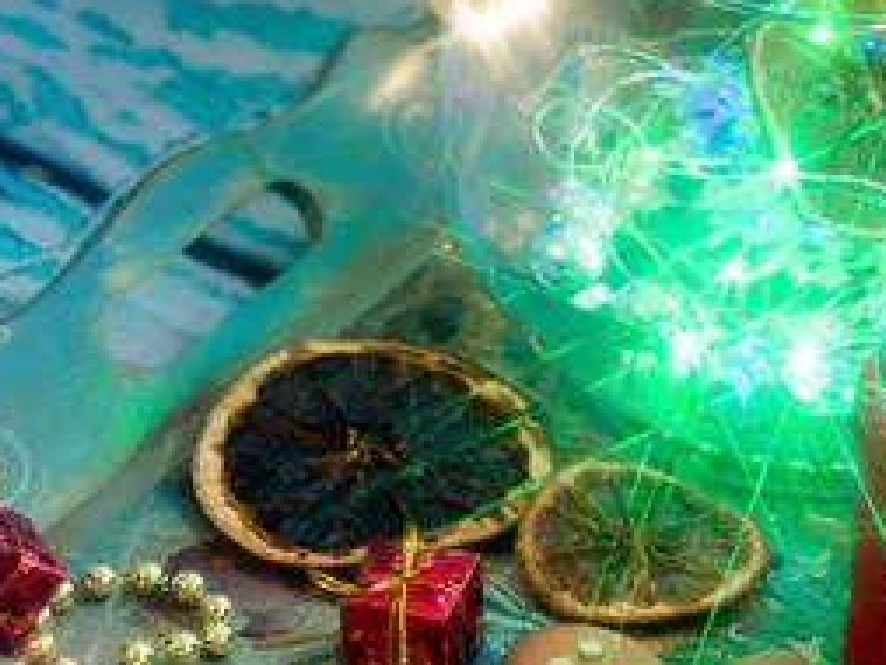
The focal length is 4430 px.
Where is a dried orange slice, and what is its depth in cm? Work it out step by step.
Location: (365, 453)
Endpoints: (194, 463), (544, 439)
Apparent span = √((544 - 194)² + (463 - 439)²) = 351 px
Physical span ≈ 7.2 cm
Depth = focal length · physical span / apparent span = 4430 · 7.2 / 351 = 90.9 cm
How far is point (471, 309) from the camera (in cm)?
96.9
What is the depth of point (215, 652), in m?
0.868
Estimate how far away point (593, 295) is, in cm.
91.2
